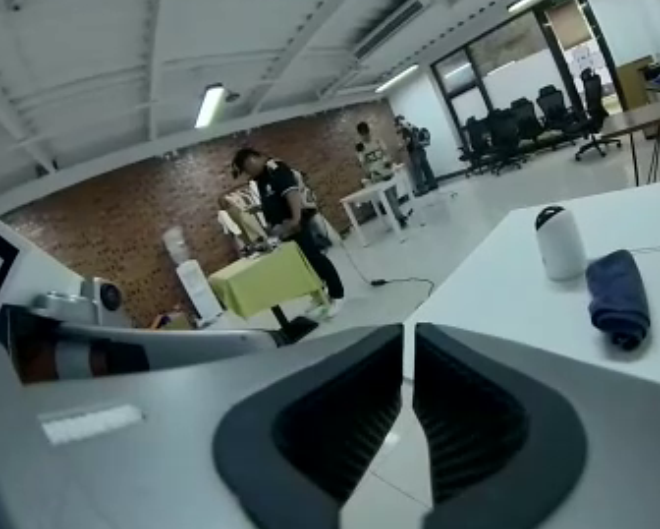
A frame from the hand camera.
The image puts the spot at column 158, row 132 at a depth of 4.0 m.
The image puts the spot at column 142, row 211 at a depth of 4.1 m.
The image puts the spot at column 279, row 191 at a depth of 2.4 m.
The image puts the spot at column 427, row 59 at a depth of 3.9 m.
The image puts the spot at column 464, row 56 at a depth of 3.5 m.
The image puts the spot at column 158, row 18 at a depth of 1.7 m.
From the lens, the spot at column 307, row 311 is about 2.9 m away.
